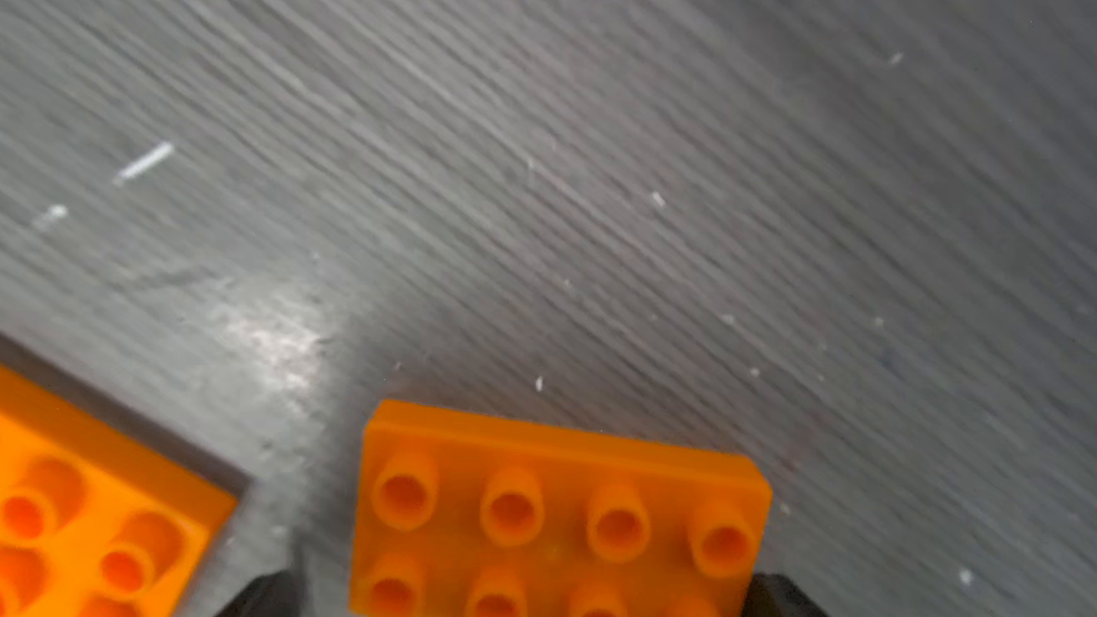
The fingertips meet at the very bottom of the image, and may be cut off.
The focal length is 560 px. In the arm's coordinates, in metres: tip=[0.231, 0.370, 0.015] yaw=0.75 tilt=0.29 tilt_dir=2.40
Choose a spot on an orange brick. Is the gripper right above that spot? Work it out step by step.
Orange brick: pixel (558, 541)
Where the gripper would land: (541, 601)
Offset right in the picture ~ 0.002 m
Offset up in the picture ~ 0.017 m
Picture right, in the arm's axes = (cos(yaw), sin(yaw)) = (cos(0.75), sin(0.75)) = (0.732, 0.682)
Picture up, in the arm's axes = (-sin(yaw), cos(yaw)) = (-0.682, 0.732)
Move = offset right * picture right + offset up * picture up = 0.002 * (0.732, 0.682) + 0.017 * (-0.682, 0.732) = (-0.010, 0.014) m
Goal = tip + move = (0.231, 0.370) + (-0.010, 0.014) = (0.221, 0.384) m
Distance to move = sqrt((-0.010)**2 + 0.014**2) = 0.017 m
Lined up (within 0.02 m)? 0.017 < 0.02, so yes
